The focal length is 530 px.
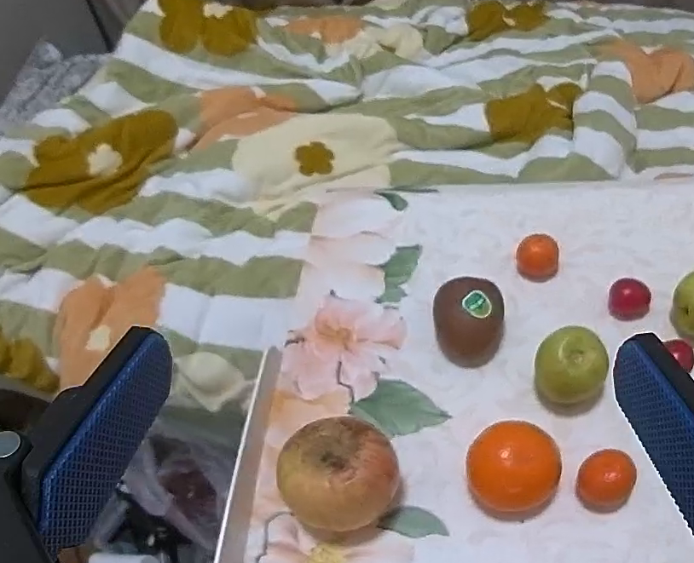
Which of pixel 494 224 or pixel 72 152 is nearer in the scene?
pixel 494 224

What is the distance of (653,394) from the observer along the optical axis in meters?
0.092

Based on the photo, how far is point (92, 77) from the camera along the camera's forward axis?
111.0cm

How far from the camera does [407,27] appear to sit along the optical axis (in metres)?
1.116

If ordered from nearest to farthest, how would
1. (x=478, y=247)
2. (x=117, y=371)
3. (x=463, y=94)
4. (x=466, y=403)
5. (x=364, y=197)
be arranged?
1. (x=117, y=371)
2. (x=466, y=403)
3. (x=478, y=247)
4. (x=364, y=197)
5. (x=463, y=94)

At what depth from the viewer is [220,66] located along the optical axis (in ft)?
3.387

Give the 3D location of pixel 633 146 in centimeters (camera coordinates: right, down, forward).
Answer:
(48.4, -21.3, 77.1)

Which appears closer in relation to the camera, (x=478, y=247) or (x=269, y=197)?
(x=478, y=247)

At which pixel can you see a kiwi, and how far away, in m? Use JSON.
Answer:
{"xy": [467, 319], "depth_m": 0.364}

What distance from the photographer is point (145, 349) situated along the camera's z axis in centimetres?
10.6

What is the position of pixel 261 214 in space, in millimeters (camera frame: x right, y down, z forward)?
(-138, -106, 833)

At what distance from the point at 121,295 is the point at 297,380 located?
18.31 inches

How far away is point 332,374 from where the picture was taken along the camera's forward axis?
39.6 cm

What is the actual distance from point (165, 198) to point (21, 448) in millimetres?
855

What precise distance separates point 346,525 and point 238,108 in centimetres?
84.7

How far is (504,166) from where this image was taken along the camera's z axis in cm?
79.6

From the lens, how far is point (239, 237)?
2.629 ft

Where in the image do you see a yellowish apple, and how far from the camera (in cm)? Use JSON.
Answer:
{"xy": [338, 474], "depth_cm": 28.1}

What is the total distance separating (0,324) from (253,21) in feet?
2.686
